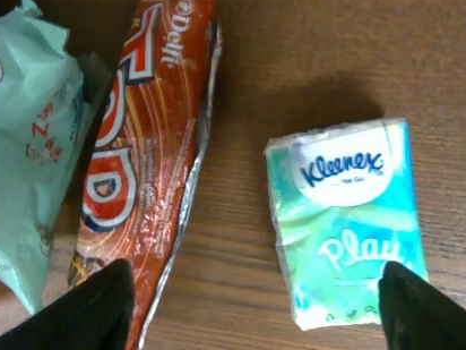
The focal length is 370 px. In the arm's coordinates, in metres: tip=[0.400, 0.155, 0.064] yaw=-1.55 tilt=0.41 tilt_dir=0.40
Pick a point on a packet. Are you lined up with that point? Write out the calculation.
Packet: pixel (344, 212)
Where the gripper would land: (273, 231)
Offset right in the image ≈ 0.025 m
Offset up in the image ≈ 0.009 m
Image right, in the arm's axes = (cos(yaw), sin(yaw)) = (cos(-1.55), sin(-1.55)) = (0.021, -1.000)
Image up, in the arm's axes = (-sin(yaw), cos(yaw)) = (1.000, 0.021)
Move = offset right × image right + offset up × image up = 0.025 × (0.021, -1.000) + 0.009 × (1.000, 0.021) = (0.010, -0.025) m
Goal = tip + move = (0.400, 0.155) + (0.010, -0.025) = (0.410, 0.130) m
Length of the move = √(0.010² + (-0.025)²) = 0.027 m
Lined up (within 0.02 m)? 0.027 ≥ 0.02, so no
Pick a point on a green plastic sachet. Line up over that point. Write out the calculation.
Green plastic sachet: pixel (15, 111)
Where the gripper would land: (273, 231)
Offset right in the image ≈ -0.094 m
Offset up in the image ≈ 0.045 m
Image right, in the arm's axes = (cos(yaw), sin(yaw)) = (cos(-1.55), sin(-1.55)) = (0.021, -1.000)
Image up, in the arm's axes = (-sin(yaw), cos(yaw)) = (1.000, 0.021)
Move = offset right × image right + offset up × image up = -0.094 × (0.021, -1.000) + 0.045 × (1.000, 0.021) = (0.043, 0.095) m
Goal = tip + move = (0.400, 0.155) + (0.043, 0.095) = (0.443, 0.250) m
Length of the move = √(0.043² + 0.095²) = 0.104 m
Already lined up (within 0.02 m)? 0.104 ≥ 0.02, so no
